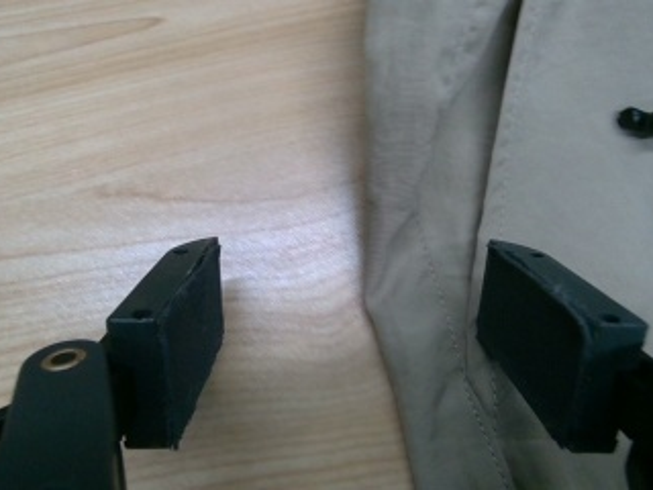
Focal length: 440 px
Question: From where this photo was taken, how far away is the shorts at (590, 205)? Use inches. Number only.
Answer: 4.1

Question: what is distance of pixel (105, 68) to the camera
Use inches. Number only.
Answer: 5.1

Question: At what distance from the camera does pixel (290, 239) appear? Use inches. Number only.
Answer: 4.5

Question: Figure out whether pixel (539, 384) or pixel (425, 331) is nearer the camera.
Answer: pixel (539, 384)

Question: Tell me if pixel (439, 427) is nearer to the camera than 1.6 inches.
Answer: Nope

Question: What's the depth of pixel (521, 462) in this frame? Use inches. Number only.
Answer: 3.3

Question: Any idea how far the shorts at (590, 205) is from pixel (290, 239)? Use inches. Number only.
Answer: 2.8

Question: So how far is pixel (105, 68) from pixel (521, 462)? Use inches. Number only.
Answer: 5.8

